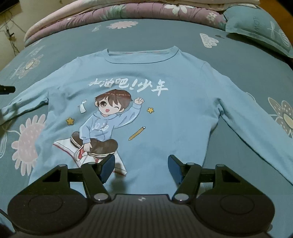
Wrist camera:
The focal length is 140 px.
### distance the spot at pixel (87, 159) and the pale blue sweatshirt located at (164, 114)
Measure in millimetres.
134

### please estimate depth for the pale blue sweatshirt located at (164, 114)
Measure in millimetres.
208

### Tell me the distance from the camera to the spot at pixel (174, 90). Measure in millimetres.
234

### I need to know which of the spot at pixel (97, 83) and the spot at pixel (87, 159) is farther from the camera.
spot at pixel (97, 83)

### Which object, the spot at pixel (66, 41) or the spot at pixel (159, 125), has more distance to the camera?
spot at pixel (66, 41)

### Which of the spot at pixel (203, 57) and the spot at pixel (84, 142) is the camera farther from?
spot at pixel (203, 57)

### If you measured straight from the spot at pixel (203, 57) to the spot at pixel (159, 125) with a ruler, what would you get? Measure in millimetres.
247

